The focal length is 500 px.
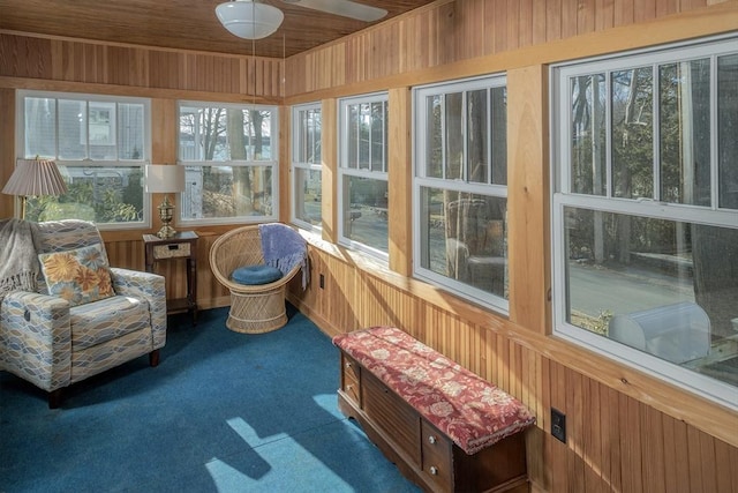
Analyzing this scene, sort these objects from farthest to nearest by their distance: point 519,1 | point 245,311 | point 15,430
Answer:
point 245,311 → point 15,430 → point 519,1

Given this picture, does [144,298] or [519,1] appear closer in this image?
[519,1]

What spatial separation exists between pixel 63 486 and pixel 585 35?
3008mm

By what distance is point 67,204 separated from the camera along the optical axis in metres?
4.46

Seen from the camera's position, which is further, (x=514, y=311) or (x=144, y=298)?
(x=144, y=298)

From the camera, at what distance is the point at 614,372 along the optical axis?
190cm

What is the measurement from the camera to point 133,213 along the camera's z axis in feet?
15.5

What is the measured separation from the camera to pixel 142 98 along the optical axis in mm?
4625

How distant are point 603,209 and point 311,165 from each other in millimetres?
3241

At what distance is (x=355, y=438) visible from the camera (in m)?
2.77

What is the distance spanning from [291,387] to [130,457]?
1.08 metres

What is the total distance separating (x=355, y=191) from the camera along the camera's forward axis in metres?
4.14

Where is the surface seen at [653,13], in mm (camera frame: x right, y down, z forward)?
(973, -798, 1716)

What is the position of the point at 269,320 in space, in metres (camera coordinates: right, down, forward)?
(-0.90, 0.66, 4.50)

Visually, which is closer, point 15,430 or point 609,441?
point 609,441

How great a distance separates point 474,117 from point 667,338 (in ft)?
4.84

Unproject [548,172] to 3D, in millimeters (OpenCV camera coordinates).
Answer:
(785, -323, 2193)

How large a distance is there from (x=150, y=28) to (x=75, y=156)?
4.59 feet

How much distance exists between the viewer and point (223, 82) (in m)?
4.93

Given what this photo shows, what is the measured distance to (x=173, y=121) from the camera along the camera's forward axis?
4.75 m

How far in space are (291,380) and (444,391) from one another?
1.50 meters

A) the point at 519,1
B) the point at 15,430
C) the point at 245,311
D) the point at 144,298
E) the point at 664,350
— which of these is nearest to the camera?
the point at 664,350

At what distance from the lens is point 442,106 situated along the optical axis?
9.84 ft
